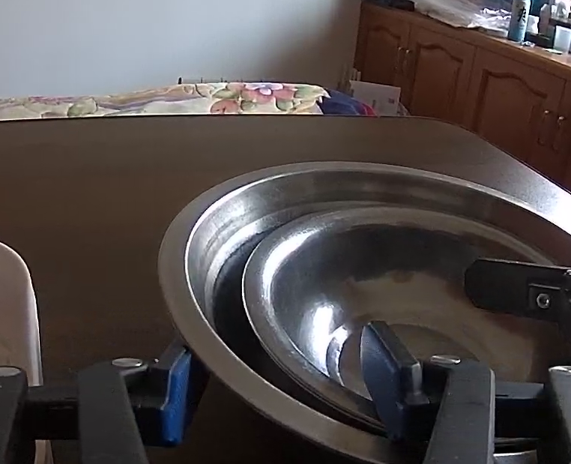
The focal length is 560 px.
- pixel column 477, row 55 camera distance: 1.68 meters
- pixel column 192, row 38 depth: 2.11 meters
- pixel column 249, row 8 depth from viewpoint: 2.13 meters
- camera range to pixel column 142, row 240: 0.29 meters
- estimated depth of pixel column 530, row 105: 1.49 meters
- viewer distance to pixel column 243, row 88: 1.47 meters
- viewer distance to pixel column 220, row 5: 2.08 meters
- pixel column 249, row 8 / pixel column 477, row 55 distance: 0.96 meters
